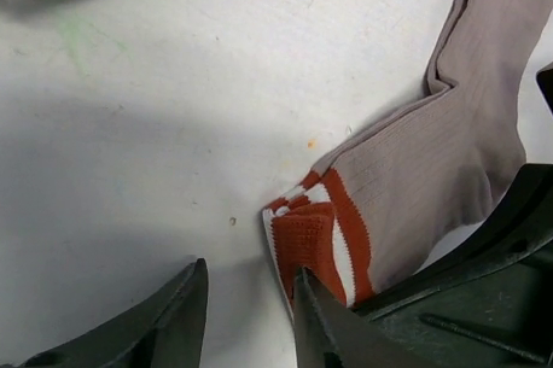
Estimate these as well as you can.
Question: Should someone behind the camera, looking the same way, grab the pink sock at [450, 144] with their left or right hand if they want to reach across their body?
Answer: left

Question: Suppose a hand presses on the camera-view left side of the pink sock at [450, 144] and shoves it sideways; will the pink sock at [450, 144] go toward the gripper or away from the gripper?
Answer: away from the gripper

